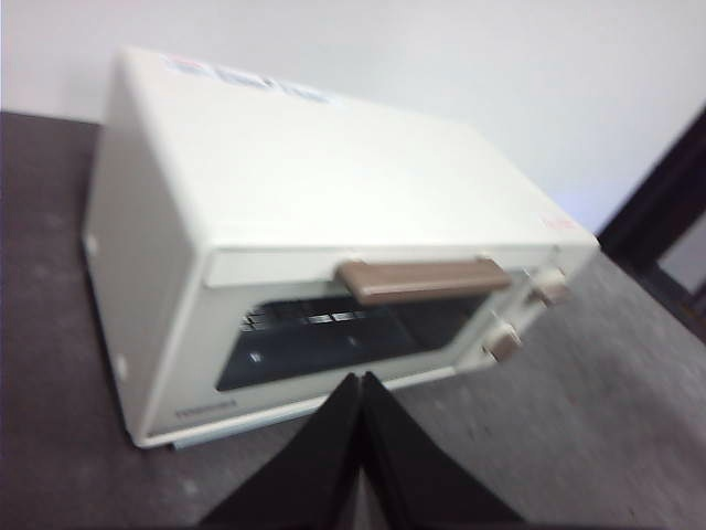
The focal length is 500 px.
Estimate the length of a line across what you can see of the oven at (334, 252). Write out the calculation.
True size ≈ 28.1 cm
Opposite edges: (298, 415), (369, 103)
Apparent size = √((369 - 298)² + (415 - 103)²) = 320 px
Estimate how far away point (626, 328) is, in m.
0.830
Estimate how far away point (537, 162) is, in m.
1.118
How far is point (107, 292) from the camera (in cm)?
37.1
